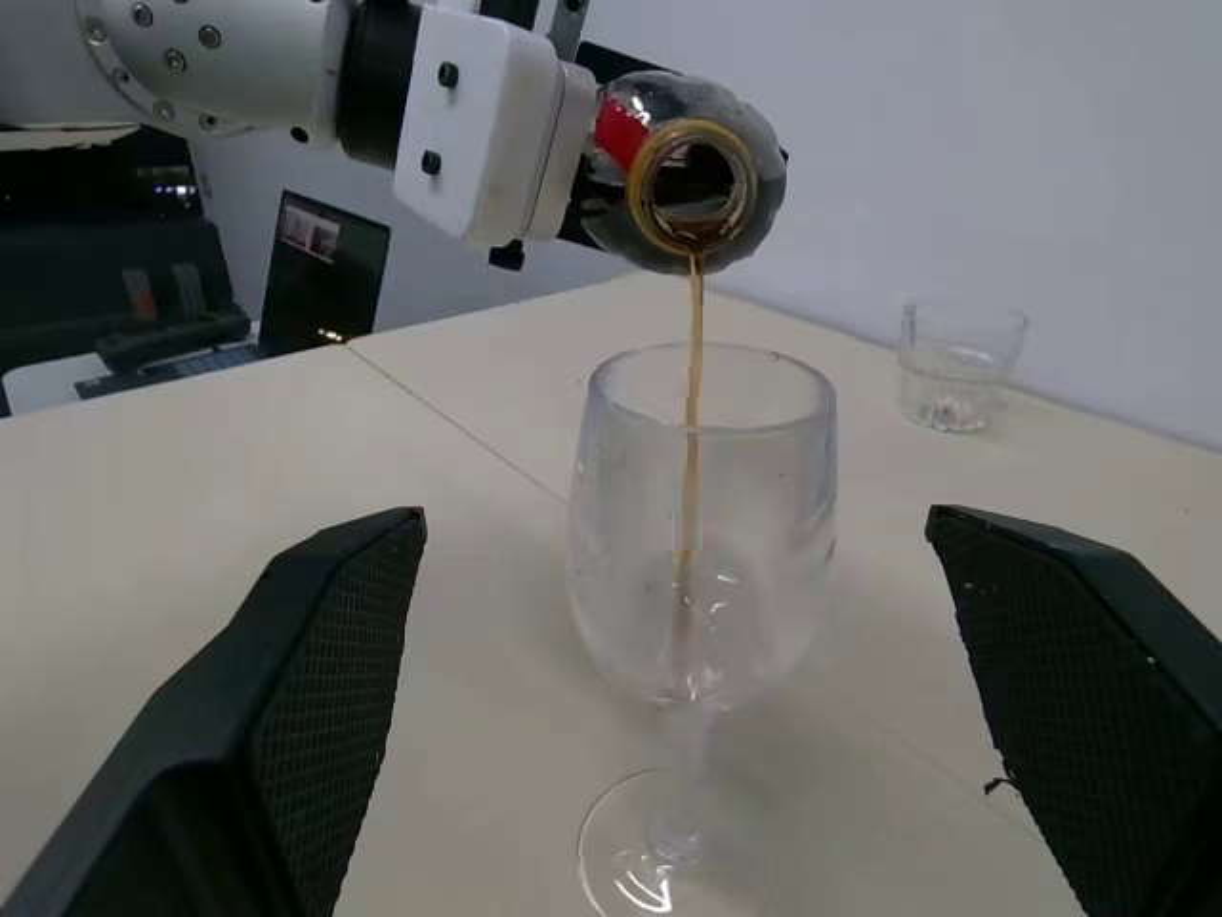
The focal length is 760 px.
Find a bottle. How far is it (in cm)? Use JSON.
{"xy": [638, 199], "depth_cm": 17.8}
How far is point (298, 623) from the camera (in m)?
0.07
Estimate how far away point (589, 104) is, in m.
0.18
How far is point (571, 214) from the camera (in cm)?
19.3
